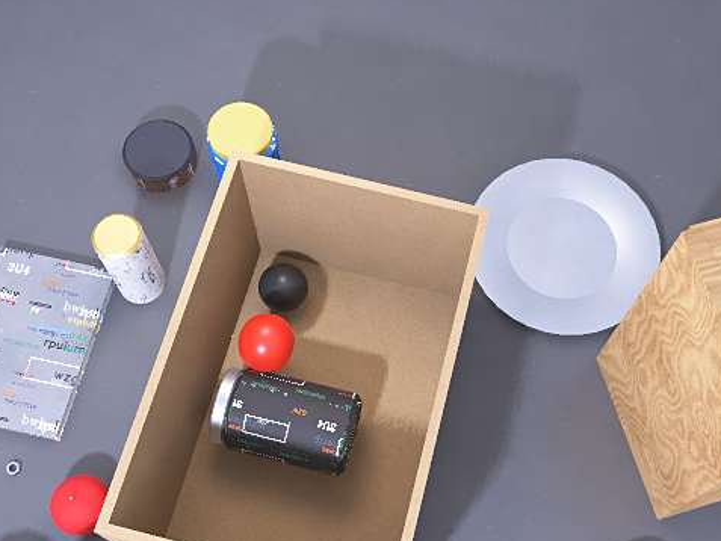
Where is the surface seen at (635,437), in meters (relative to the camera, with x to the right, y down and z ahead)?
(0.297, 0.180, 1.049)

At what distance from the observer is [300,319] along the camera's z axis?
113.4 cm

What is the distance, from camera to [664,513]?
1.017 metres

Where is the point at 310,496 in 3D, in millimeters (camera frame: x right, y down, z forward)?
(-53, 242, 1054)

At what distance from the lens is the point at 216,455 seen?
3.519 feet

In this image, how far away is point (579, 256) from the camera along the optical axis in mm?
1162

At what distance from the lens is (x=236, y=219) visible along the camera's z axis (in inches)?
40.10

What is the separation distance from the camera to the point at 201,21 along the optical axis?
1304 millimetres

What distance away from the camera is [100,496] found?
1.013m

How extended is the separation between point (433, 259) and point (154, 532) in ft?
1.319

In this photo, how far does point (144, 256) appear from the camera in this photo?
41.56 inches

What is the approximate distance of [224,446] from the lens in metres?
1.077

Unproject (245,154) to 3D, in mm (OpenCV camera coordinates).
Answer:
(-112, -113, 972)
